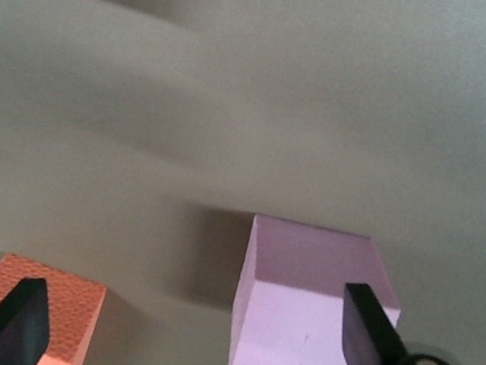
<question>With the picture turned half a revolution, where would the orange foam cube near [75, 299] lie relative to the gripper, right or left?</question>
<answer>right</answer>
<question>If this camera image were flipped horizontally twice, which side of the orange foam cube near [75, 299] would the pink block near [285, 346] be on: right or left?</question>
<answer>right</answer>
